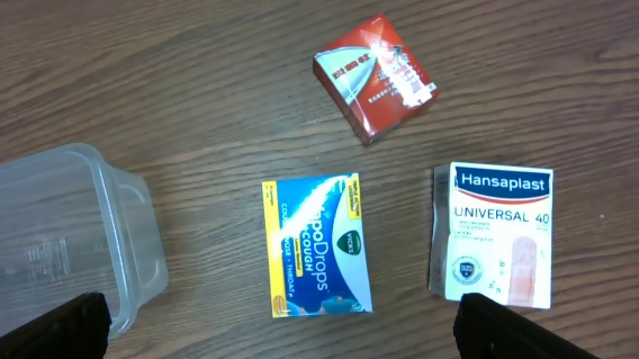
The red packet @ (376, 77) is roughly 7 centimetres across.
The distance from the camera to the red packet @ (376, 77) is 31 centimetres.
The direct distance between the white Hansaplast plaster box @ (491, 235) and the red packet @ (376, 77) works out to 16 centimetres.
